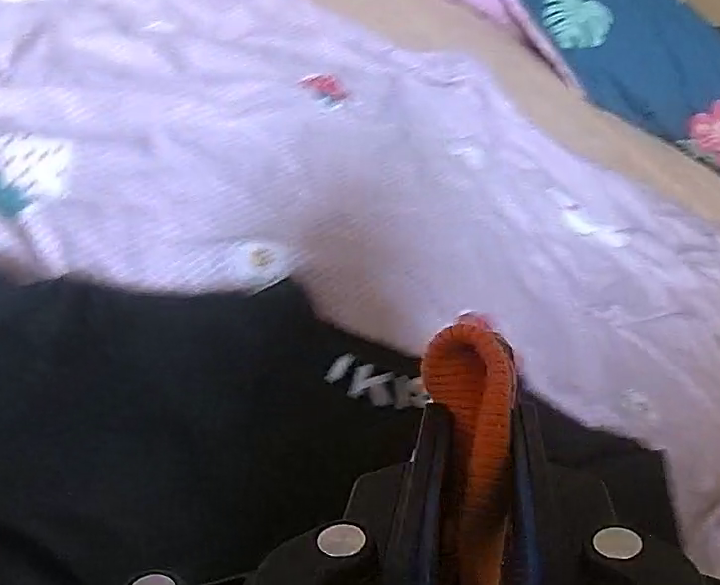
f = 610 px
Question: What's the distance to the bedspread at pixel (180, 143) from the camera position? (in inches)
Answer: It's 15.2 inches away.

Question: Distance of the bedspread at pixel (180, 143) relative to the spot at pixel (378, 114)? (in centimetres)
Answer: Somewhere around 20.1 centimetres.

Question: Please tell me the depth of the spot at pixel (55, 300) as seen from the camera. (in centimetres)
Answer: The depth is 26.0 centimetres.

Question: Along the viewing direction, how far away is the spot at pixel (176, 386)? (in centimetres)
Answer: Close to 27.0 centimetres.

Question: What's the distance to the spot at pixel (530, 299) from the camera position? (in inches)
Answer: About 17.9 inches.

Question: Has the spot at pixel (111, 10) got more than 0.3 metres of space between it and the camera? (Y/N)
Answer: Y.

